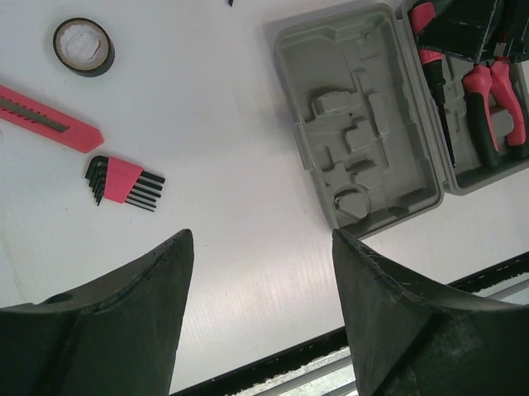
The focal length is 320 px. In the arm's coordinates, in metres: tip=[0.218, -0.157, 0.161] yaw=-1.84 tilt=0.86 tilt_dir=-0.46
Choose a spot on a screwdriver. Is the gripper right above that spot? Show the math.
Screwdriver: at (421, 16)
Going straight down, the gripper lands at: (228, 213)
Gap right in the image ≈ 0.181 m
Gap up in the image ≈ 0.185 m
Image right, in the arm's axes = (cos(yaw), sin(yaw)) = (cos(-1.84), sin(-1.84)) = (-0.266, -0.964)
Image up, in the arm's axes = (-sin(yaw), cos(yaw)) = (0.964, -0.266)
Move = gap right × image right + gap up × image up = 0.181 × (-0.266, -0.964) + 0.185 × (0.964, -0.266) = (0.130, -0.224) m
Target = tip + move = (0.218, -0.157) + (0.130, -0.224) = (0.348, -0.381) m
Length of the move = √(0.130² + (-0.224)²) = 0.259 m
Lined up (within 0.02 m)? 0.259 ≥ 0.02, so no
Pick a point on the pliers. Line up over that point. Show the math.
Pliers: at (485, 80)
Going straight down, the gripper lands at: (228, 213)
Gap right in the image ≈ 0.257 m
Gap up in the image ≈ 0.130 m
Image right, in the arm's axes = (cos(yaw), sin(yaw)) = (cos(-1.84), sin(-1.84)) = (-0.266, -0.964)
Image up, in the arm's axes = (-sin(yaw), cos(yaw)) = (0.964, -0.266)
Move = gap right × image right + gap up × image up = 0.257 × (-0.266, -0.964) + 0.130 × (0.964, -0.266) = (0.057, -0.282) m
Target = tip + move = (0.218, -0.157) + (0.057, -0.282) = (0.275, -0.439) m
Length of the move = √(0.057² + (-0.282)²) = 0.288 m
Lined up already (within 0.02 m)? 0.288 ≥ 0.02, so no
